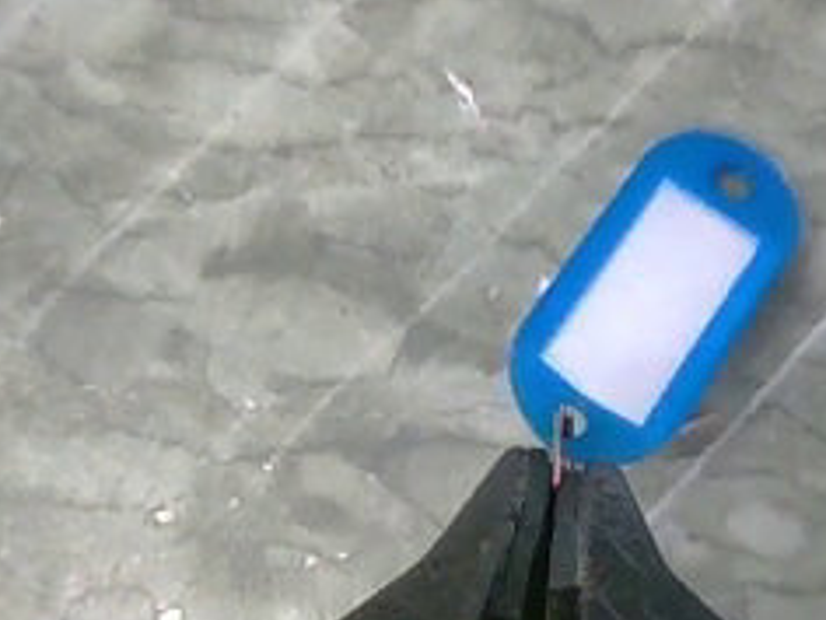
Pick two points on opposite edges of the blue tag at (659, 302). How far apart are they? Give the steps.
True span ≈ 2.2 cm
Opposite edges: (579, 247), (728, 350)
Span in pixels = √((728 - 579)² + (350 - 247)²) = 181 px
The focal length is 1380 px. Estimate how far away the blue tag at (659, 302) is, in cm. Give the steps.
Distance = focal length · true span / span in pixels = 1380 · 2.2 / 181 = 16.8 cm
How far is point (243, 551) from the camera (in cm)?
18.3
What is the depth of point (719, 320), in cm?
16.6
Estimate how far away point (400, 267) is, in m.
0.179
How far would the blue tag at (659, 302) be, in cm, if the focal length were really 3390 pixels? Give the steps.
Distance = focal length · true span / span in pixels = 3390 · 2.2 / 181 = 41.2 cm
